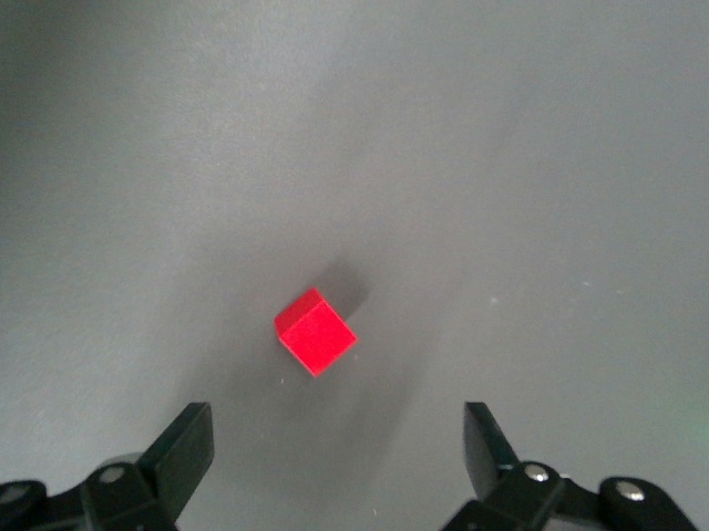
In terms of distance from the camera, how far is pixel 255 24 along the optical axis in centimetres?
24.8

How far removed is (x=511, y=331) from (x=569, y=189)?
4.60 inches

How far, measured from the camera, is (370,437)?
314 millimetres

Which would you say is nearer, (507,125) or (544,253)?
(507,125)

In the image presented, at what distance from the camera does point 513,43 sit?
29.2cm

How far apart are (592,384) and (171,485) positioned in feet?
1.16

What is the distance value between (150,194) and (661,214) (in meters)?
0.39

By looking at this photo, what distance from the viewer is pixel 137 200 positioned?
0.25 m

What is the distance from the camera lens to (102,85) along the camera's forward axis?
0.23 metres

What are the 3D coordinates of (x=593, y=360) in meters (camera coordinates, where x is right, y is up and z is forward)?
(0.198, -0.078, 0.358)

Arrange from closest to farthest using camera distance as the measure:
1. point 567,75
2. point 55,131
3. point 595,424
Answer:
point 55,131, point 567,75, point 595,424

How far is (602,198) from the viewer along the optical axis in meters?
0.33

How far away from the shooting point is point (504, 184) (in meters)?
0.31

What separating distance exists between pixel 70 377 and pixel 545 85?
36.7 centimetres

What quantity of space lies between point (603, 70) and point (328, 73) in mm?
208

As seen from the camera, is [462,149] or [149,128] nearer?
[149,128]

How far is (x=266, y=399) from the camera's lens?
288 millimetres

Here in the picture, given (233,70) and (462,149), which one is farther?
(462,149)

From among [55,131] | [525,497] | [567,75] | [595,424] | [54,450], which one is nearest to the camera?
[525,497]

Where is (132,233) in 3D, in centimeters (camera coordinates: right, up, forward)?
(-13.2, 2.0, 25.0)

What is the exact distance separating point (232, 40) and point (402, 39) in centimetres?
10.6

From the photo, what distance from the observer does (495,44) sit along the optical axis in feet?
0.95

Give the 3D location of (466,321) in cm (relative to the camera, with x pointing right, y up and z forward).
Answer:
(8.2, -4.0, 31.9)
